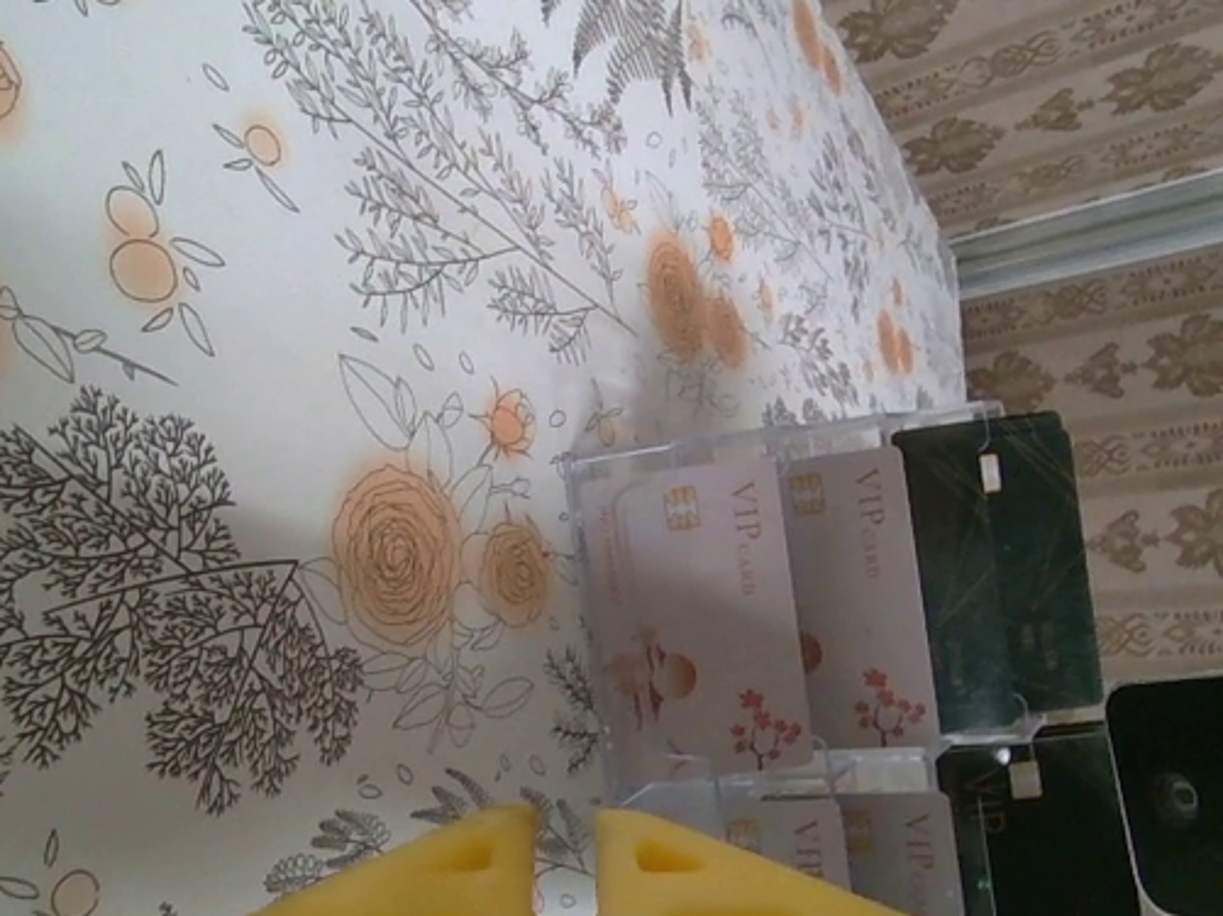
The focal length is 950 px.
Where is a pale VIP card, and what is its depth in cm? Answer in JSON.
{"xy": [845, 501], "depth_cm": 27.1}
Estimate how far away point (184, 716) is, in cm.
16.1
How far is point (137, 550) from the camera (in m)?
0.158
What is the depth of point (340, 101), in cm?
21.0
